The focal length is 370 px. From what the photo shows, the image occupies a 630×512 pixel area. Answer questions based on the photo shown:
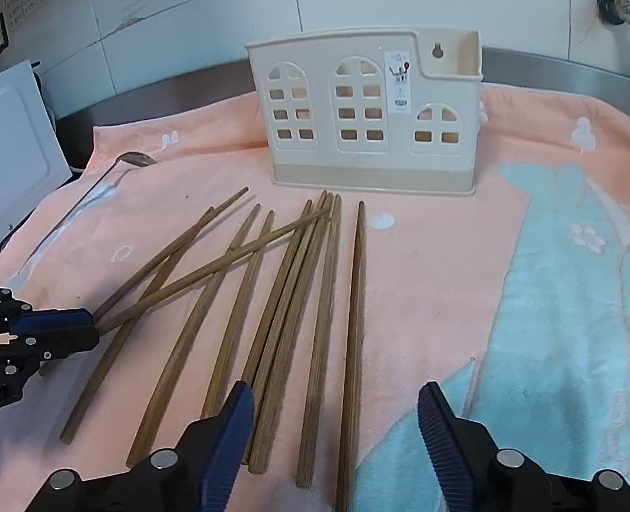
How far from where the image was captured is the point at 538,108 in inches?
13.48

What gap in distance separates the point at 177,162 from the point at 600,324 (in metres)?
0.479

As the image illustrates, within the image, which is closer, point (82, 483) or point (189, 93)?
point (82, 483)

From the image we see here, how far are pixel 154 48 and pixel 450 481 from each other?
23.26 inches

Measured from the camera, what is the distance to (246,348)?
0.657ft

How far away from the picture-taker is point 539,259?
0.222 meters

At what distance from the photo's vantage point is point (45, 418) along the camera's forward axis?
0.569 ft

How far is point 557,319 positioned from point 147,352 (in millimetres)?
253

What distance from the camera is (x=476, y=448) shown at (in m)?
0.073

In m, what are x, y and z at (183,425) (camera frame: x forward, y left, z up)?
(0.164, 0.069, -0.085)

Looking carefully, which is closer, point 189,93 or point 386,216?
point 386,216

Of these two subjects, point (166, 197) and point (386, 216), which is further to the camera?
point (166, 197)

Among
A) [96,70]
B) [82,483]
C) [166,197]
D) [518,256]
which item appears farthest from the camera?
[96,70]

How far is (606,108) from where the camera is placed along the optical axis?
307 mm

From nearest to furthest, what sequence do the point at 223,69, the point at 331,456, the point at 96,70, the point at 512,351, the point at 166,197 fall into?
1. the point at 331,456
2. the point at 512,351
3. the point at 166,197
4. the point at 223,69
5. the point at 96,70

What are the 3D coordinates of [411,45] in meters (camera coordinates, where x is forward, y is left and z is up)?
(0.230, -0.068, 0.157)

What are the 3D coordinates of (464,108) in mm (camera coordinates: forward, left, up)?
(253, -115, 119)

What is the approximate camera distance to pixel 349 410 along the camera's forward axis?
0.160 metres

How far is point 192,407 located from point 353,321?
0.101 meters

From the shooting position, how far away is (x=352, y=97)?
272 millimetres

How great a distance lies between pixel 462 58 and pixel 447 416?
0.297 metres

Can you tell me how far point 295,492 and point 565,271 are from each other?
8.63 inches

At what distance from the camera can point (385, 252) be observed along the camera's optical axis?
251 mm
